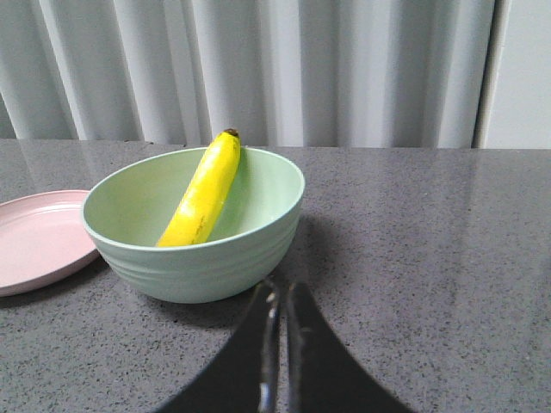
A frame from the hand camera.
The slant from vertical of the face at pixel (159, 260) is 11 deg.
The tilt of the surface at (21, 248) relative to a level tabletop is 1 deg.
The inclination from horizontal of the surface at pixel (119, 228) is 70 deg.
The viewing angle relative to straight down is 61 deg.
